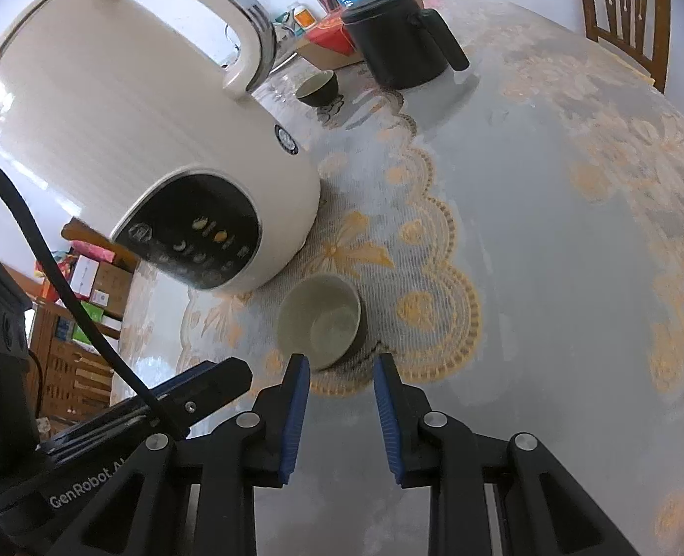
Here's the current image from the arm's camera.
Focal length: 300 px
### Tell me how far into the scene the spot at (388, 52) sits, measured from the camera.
25 centimeters

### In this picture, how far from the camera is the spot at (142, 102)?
12 centimeters

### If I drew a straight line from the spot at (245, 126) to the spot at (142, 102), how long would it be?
7 centimeters

